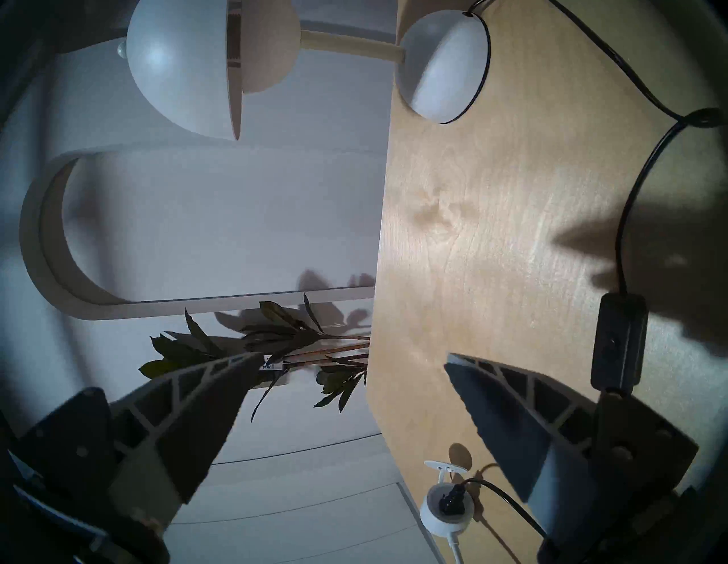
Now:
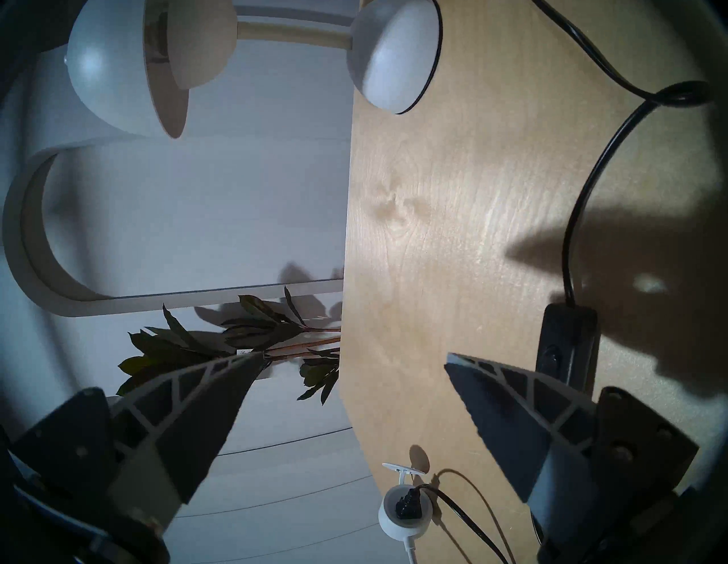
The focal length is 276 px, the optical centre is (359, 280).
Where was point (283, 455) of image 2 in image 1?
[296, 463]
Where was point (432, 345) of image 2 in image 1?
[480, 343]
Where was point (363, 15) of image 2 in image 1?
[415, 31]
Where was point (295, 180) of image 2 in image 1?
[315, 189]
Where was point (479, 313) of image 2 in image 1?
[531, 309]
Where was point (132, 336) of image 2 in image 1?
[153, 340]
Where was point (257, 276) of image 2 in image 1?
[276, 283]
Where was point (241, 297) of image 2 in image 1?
[262, 303]
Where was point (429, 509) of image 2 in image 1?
[470, 506]
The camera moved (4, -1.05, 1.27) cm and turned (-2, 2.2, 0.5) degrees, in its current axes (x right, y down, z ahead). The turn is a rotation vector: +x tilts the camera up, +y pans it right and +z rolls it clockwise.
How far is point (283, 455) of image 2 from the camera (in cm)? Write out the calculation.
Same point in image 1: (296, 463)
Lens distortion: too large to triangulate
Depth ≈ 199.0 cm
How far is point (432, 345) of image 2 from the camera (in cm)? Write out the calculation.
Same point in image 1: (480, 343)
Lens distortion: small
Without the rotation = (480, 343) rotated by (2, -2.2, -0.5) degrees = (467, 331)
Shift in x = 467 − 432 = 35 px
Pixels from centre = 467 − 359 = 108 px
Depth = (focal length × move right − pixels from centre × move ahead) ÷ shift = (276 × 4 − 108 × 1.27) ÷ 35 = (1104 − 137.16) ÷ 35 = 966.84 ÷ 35 = 27.6 cm
